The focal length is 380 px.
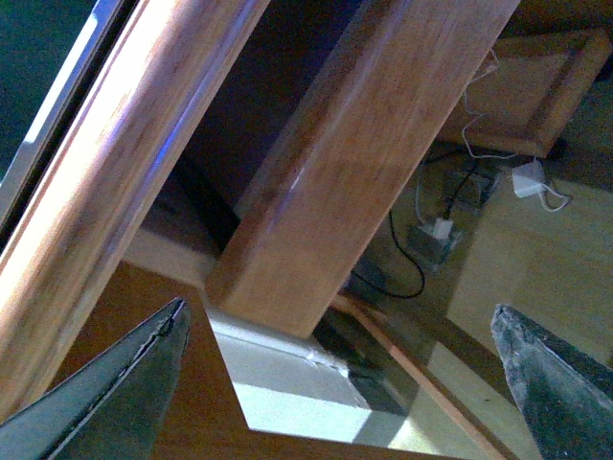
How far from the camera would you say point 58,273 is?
0.333ft

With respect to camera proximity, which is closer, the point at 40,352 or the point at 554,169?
the point at 40,352

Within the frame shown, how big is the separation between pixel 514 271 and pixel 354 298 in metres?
0.350

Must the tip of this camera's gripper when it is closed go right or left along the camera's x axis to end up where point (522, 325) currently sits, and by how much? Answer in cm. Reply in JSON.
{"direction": "right", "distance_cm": 4.2}

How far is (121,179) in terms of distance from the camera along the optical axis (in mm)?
100

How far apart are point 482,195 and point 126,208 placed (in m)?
0.863

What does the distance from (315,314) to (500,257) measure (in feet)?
2.379

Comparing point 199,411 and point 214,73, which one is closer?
point 214,73

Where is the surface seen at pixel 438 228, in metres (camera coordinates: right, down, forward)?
(0.307, -0.016, 0.888)

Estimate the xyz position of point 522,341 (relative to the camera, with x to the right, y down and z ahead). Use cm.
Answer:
(5.0, 2.5, 8.8)

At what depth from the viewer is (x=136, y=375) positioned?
7.4 cm

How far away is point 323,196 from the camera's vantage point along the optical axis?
0.142 m

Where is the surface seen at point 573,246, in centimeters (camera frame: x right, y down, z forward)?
(47.7, 2.0, 67.7)

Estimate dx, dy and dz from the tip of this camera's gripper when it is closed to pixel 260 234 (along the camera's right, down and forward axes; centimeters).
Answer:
(-2.5, -2.2, 3.6)

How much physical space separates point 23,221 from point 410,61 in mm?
136

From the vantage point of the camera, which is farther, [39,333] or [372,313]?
[372,313]

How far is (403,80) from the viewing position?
14.2 cm

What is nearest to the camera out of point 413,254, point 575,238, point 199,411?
point 199,411

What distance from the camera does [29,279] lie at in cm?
9.9

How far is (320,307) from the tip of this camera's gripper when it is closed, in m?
0.053

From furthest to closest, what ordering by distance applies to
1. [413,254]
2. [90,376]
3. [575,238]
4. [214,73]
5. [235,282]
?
[413,254] > [575,238] > [235,282] > [214,73] > [90,376]

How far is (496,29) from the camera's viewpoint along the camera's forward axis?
15.2 cm

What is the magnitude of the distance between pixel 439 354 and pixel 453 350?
0.107 feet

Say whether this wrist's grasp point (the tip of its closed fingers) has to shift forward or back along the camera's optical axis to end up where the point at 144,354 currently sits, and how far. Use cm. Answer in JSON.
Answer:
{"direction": "back", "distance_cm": 2.5}

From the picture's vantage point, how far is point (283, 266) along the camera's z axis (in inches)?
5.64

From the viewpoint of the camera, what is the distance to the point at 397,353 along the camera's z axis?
75.7cm

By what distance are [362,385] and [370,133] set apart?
741 mm
